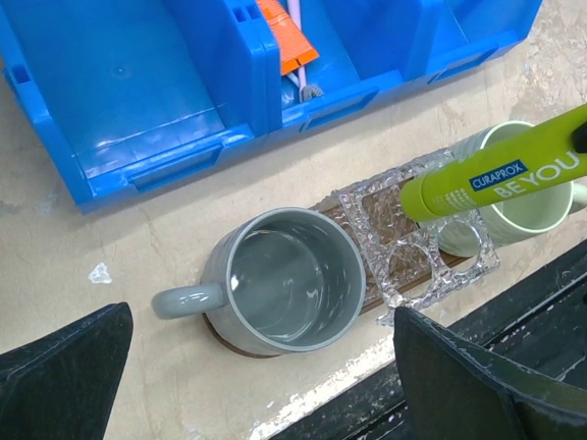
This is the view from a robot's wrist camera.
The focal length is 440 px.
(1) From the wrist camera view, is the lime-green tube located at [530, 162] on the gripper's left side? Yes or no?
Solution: No.
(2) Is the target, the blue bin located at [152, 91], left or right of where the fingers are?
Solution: Left.
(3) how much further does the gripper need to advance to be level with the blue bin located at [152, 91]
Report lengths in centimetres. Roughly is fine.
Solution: 27 cm.
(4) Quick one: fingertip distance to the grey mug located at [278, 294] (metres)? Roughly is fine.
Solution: 0.20 m.
